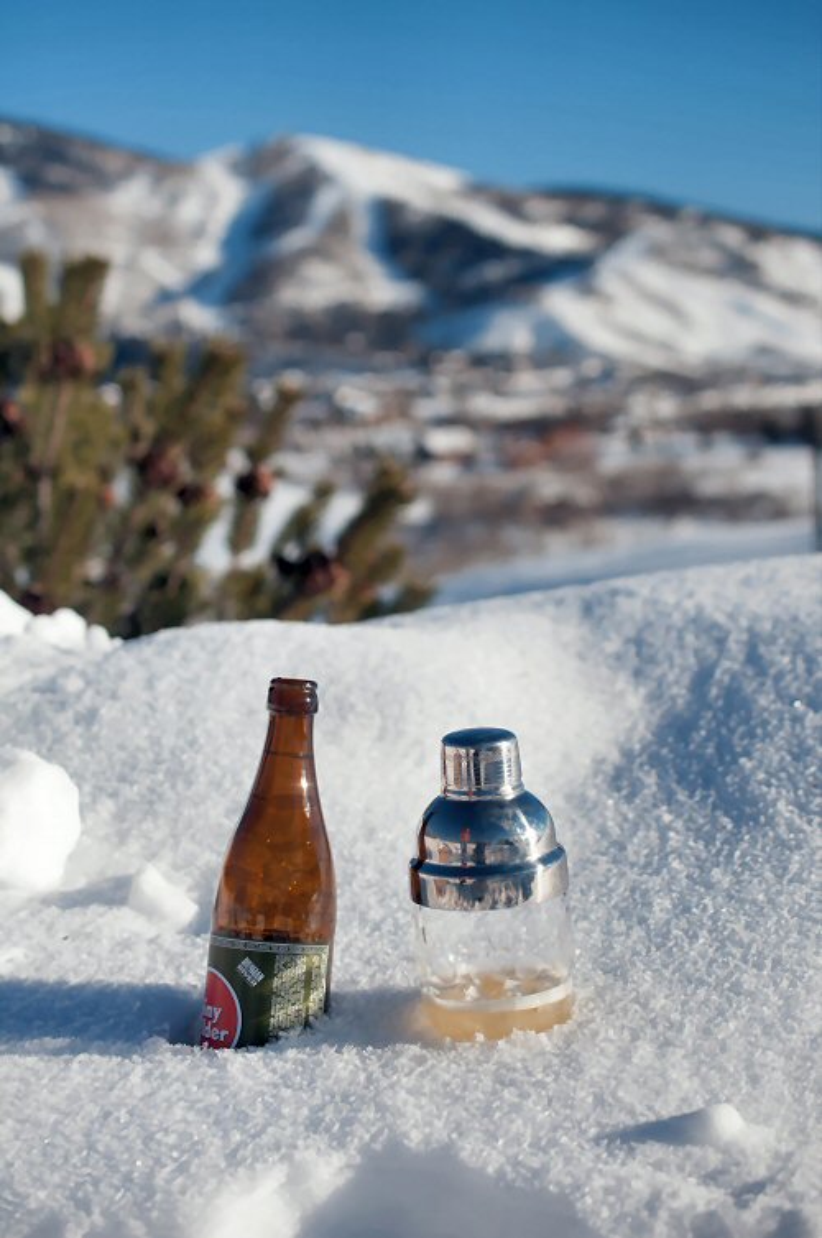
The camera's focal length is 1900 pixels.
the cocktail shaker physical width: 3.2 inches
true width of the ribbed metal lid: 1.6 inches
the brown glass bottle est. width: 2.6 inches
the cocktail shaker major axis length: 6.6 inches
